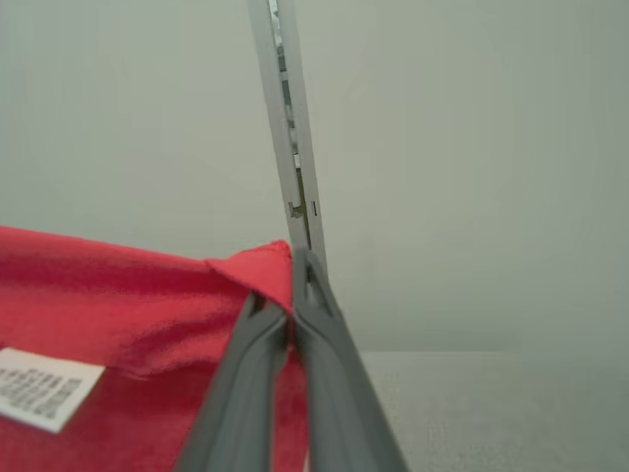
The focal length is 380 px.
d(the surface at <445, 35>, the pale partition wall at pixel <476, 149>) - 0.206 m
d(the surface at <532, 72>, the surface at <81, 117>) - 0.880 m
d(the surface at <280, 7>, the surface at <592, 218>) - 0.692 m
d(the surface at <325, 239>, the surface at <409, 303>) - 0.240 m
the surface at <325, 239> camera depth - 0.824 m
closer to camera (the surface at <409, 303> vs the pale partition wall at pixel <476, 149>) - the pale partition wall at pixel <476, 149>
